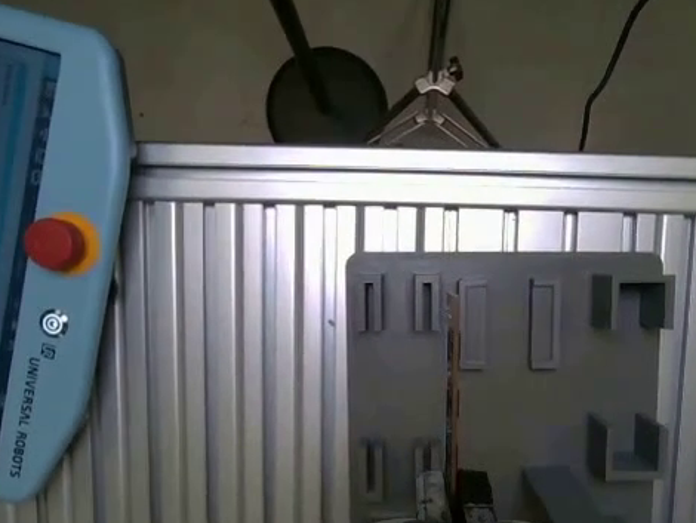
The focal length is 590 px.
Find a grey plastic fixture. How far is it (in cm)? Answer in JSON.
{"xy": [508, 421], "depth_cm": 39.1}
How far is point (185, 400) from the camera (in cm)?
39.7
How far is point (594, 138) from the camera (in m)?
1.133
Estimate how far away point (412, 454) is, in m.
0.393
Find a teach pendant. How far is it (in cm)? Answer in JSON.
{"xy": [5, 242], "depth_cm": 35.1}
